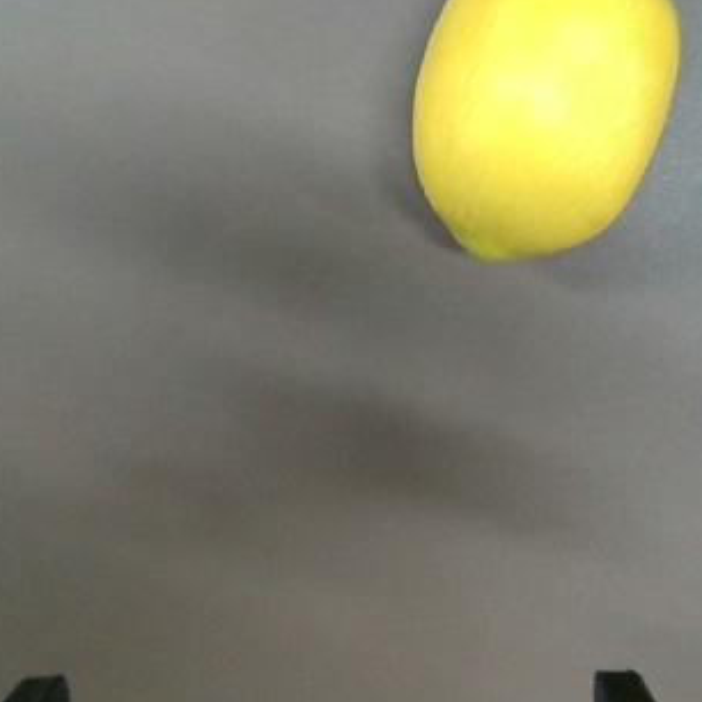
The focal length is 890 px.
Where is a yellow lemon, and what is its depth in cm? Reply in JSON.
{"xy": [544, 83], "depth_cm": 18.6}
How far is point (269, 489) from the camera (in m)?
0.281
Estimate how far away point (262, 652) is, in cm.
29.2
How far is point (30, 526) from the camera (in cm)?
29.8
